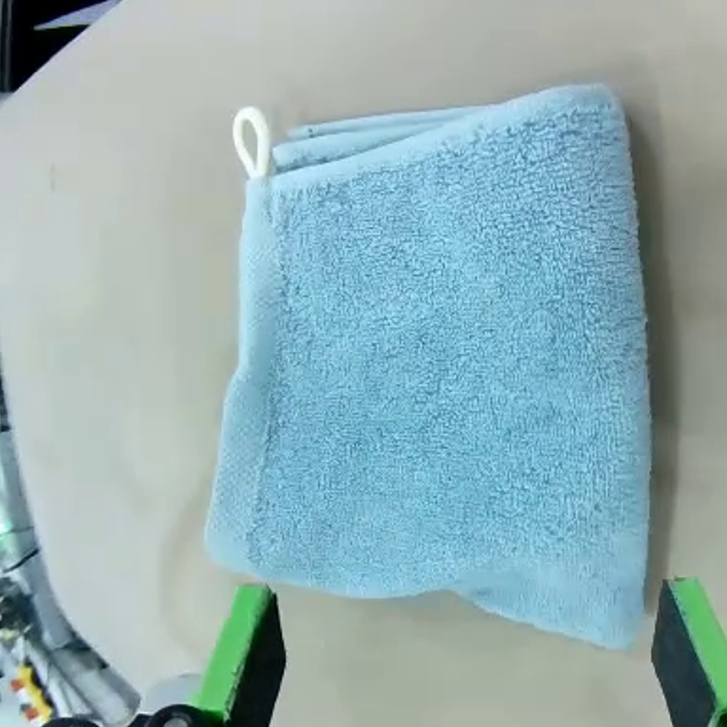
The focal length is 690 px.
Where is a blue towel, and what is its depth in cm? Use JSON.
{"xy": [436, 428], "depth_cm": 24.5}
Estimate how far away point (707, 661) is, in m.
0.104
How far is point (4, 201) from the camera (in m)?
0.563
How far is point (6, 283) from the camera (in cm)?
59.6
